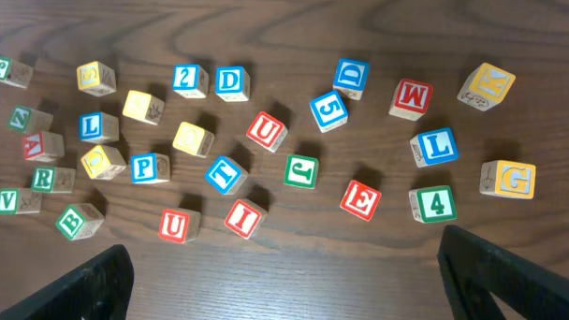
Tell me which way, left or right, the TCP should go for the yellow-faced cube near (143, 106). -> left
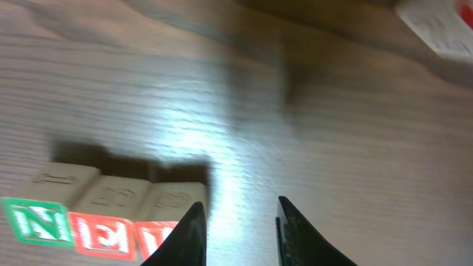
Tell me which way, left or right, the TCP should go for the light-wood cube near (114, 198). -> left
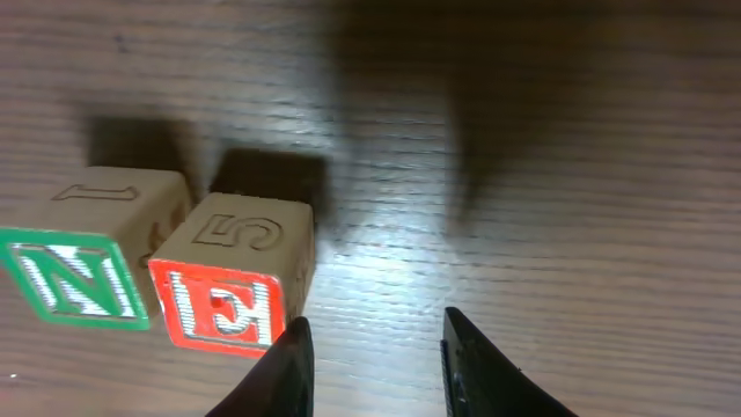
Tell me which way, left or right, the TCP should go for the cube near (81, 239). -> left
